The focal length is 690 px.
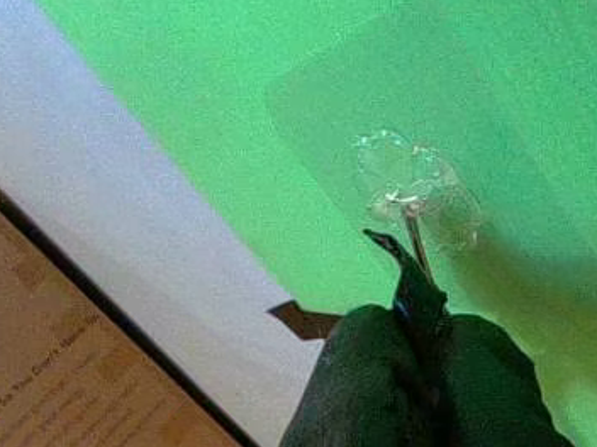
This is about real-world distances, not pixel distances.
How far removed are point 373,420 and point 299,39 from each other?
58 millimetres

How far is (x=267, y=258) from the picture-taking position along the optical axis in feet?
0.622

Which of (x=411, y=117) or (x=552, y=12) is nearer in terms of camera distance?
(x=552, y=12)

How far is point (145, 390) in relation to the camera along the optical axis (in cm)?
56.7

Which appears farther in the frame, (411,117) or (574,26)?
(411,117)

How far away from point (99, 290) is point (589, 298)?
1.692 feet

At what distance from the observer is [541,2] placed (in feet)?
0.229

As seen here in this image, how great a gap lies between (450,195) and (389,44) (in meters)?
0.026

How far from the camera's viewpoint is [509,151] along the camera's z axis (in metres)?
0.087

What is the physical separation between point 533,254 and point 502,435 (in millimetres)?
39

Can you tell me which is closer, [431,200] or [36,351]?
[431,200]

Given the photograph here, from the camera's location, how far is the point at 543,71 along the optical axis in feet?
0.247

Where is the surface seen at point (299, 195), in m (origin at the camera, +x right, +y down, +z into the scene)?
(0.000, -0.005, 0.140)

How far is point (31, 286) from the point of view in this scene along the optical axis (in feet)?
1.788

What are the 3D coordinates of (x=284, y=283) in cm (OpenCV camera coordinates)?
(-0.4, 1.7, 19.4)

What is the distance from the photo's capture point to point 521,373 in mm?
80

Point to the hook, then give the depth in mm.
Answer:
[409,210], 112 mm

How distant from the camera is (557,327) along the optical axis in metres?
0.106
